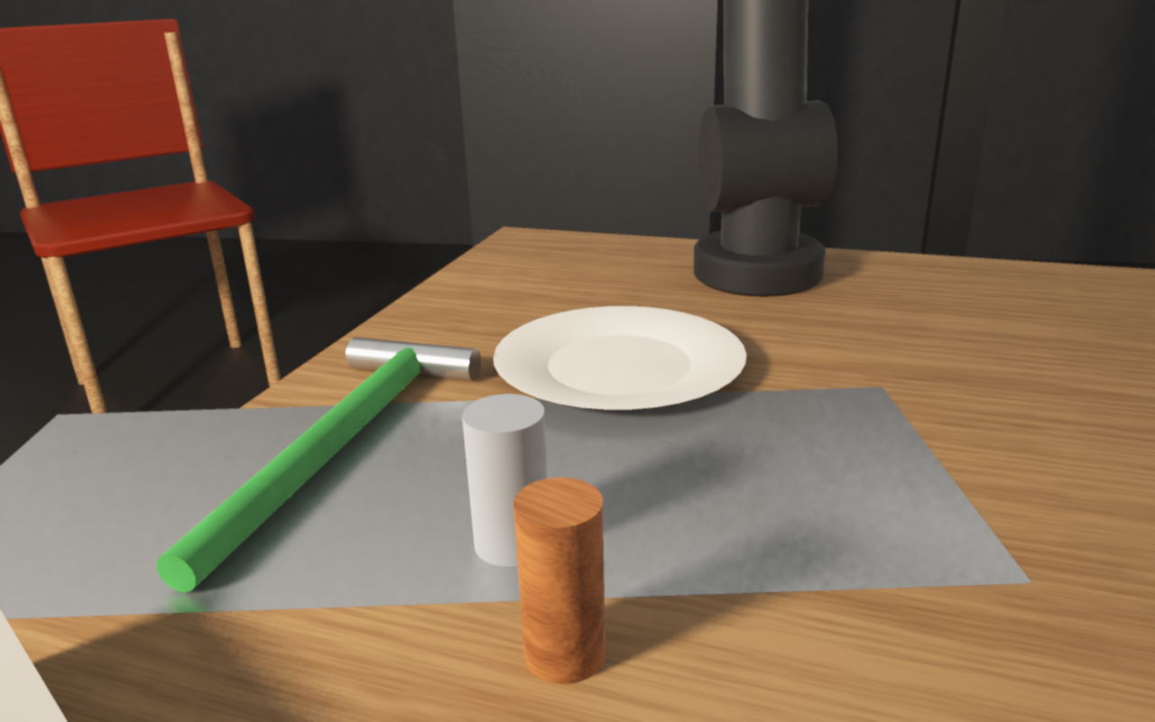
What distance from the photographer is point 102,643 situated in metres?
0.44

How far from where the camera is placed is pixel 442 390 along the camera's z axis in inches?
27.43

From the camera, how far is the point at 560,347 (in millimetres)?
757

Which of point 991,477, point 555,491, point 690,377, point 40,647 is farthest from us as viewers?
point 690,377

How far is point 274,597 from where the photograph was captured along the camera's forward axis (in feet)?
1.54

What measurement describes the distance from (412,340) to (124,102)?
170.0 cm

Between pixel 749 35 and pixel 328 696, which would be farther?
pixel 749 35

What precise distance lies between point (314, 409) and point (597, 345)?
9.58 inches

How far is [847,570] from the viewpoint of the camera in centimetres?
47.7

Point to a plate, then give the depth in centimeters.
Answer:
[619,357], 73.4 centimeters

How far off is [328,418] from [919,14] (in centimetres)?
264.0

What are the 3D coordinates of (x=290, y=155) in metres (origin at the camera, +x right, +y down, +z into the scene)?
(-1.072, -0.765, 3.238)

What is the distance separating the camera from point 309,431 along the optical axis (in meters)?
0.59

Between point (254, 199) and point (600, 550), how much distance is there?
3.28 m

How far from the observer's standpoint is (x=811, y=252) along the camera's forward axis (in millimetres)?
882

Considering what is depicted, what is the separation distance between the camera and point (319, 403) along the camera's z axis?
0.68 meters

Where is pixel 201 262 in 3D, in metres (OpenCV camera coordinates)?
(-1.362, -0.358, 3.146)

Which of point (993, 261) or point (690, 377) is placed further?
point (993, 261)

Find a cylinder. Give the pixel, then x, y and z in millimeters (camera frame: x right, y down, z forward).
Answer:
(561,578), at (-7, 96, 382)
